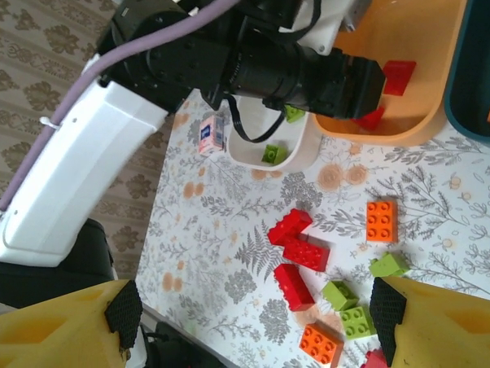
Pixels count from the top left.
When listing objects in order starting from the image's left edge, does the red lego at (x=295, y=292) come before or after the gripper?
=> After
Which of the orange lego at (x=381, y=217) or the red lego at (x=295, y=292) leaves more empty space between itself and the top of the image?
=> The red lego
Which side of the gripper, from the camera's view, would a correct description put the orange lego at (x=381, y=217) on, right or left?
=> Right
Counting pixel columns from the left edge, does the orange lego at (x=381, y=217) sit in a higher-numbered column than the red lego at (x=295, y=292)?
=> Yes
